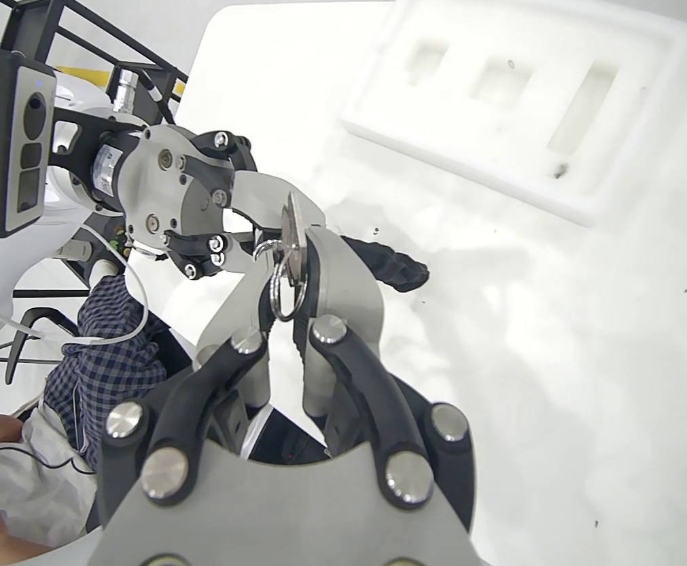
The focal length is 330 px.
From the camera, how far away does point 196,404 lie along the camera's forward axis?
0.066 m

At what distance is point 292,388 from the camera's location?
474mm

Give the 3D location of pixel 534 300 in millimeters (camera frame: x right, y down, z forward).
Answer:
(202, 18, 369)

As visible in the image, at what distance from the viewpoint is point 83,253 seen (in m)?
1.005

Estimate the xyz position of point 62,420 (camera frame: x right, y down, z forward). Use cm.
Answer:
(-66.2, 33.4, 68.6)

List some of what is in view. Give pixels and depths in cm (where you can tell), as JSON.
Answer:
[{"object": "key ring", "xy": [283, 298]}, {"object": "foam tray", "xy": [527, 75], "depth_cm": 33.7}]

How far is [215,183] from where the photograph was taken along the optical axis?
0.504 feet

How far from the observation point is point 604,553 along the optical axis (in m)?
0.343

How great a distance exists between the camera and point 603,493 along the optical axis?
0.346 m

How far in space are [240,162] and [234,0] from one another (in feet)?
5.519

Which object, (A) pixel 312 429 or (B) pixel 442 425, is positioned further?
(A) pixel 312 429

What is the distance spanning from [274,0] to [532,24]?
1327mm

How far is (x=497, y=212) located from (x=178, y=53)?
175.7 centimetres

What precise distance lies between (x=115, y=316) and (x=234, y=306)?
0.635m

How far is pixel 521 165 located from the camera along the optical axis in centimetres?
33.9

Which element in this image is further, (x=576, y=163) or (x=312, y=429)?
(x=312, y=429)

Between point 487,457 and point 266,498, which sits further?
point 487,457

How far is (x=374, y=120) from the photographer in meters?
0.389
